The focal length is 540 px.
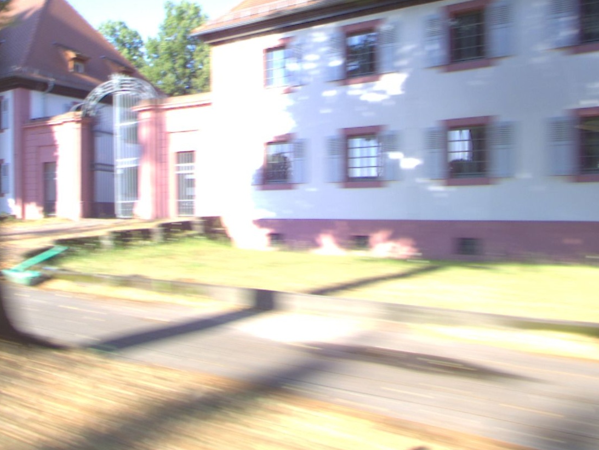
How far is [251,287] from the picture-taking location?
27.5 ft

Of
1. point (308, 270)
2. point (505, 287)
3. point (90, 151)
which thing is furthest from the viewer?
point (90, 151)

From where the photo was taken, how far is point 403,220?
50.4 feet

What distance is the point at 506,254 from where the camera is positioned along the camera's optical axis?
1393cm

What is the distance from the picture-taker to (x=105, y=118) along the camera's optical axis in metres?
28.5

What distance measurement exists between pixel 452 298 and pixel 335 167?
9.17 meters

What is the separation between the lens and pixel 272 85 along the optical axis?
18.0 metres

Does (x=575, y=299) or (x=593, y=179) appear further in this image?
(x=593, y=179)

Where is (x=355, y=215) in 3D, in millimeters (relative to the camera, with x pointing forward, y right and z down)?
(16162, 1671, -264)

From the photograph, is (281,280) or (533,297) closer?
(533,297)

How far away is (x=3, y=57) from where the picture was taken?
4.20 m

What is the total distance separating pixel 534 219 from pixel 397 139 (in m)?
4.12

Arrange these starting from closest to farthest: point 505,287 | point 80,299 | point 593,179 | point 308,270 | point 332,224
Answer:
point 80,299 < point 505,287 < point 308,270 < point 593,179 < point 332,224

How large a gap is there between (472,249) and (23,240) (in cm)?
1252

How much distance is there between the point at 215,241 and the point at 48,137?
13.1m

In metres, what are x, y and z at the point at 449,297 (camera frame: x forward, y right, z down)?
(7.75, 2.11, 0.97)

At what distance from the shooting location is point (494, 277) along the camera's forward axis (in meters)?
9.56

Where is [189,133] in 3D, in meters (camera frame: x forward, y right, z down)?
(19.75, -4.11, -3.28)

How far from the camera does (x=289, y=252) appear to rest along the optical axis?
14.2 meters

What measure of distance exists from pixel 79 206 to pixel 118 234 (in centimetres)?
937

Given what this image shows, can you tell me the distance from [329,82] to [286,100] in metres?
1.60

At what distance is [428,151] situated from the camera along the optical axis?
14903 millimetres

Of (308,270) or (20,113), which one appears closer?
(308,270)
